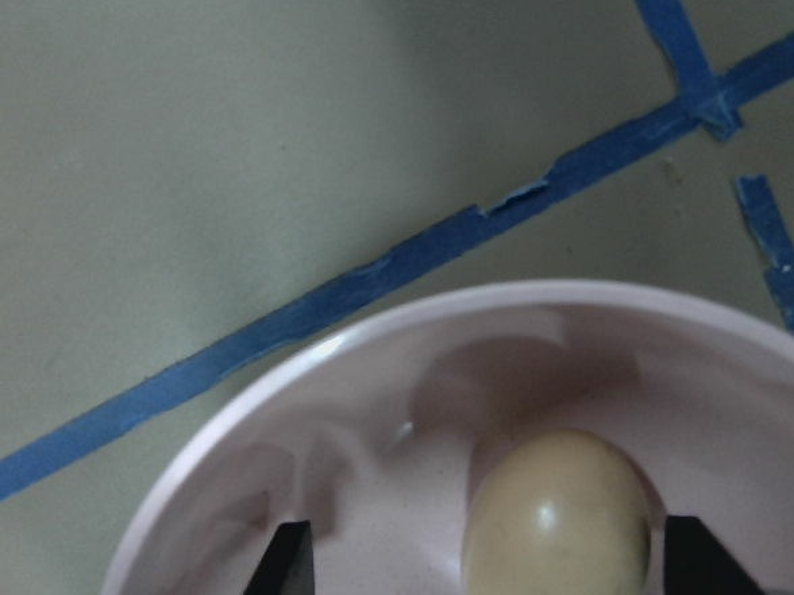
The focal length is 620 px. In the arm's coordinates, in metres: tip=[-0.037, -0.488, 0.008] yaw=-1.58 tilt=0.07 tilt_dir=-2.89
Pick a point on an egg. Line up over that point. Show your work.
Egg: at (557, 543)
Where the gripper would land: (484, 540)
Offset right in the image ~ 0.013 m
Offset up in the image ~ 0.012 m
Image right, in the arm's axes = (cos(yaw), sin(yaw)) = (cos(-1.58), sin(-1.58)) = (-0.009, -1.000)
Image up, in the arm's axes = (-sin(yaw), cos(yaw)) = (1.000, -0.009)
Move = offset right * image right + offset up * image up = 0.013 * (-0.009, -1.000) + 0.012 * (1.000, -0.009) = (0.012, -0.013) m
Target = tip + move = (-0.037, -0.488) + (0.012, -0.013) = (-0.025, -0.501) m
Length of the move = sqrt(0.012**2 + (-0.013)**2) = 0.018 m
Lined up before moving (within 0.02 m)? 0.018 < 0.02, so yes
